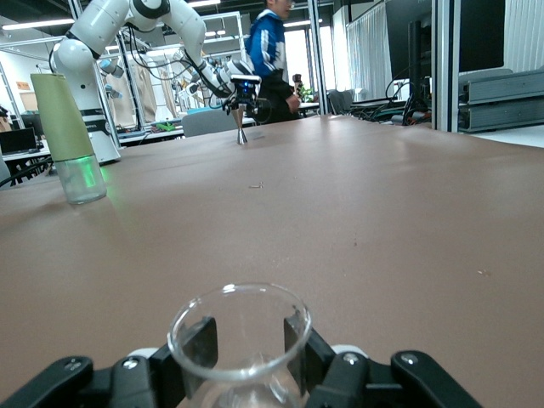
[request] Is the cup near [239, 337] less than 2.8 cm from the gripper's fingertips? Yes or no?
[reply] yes
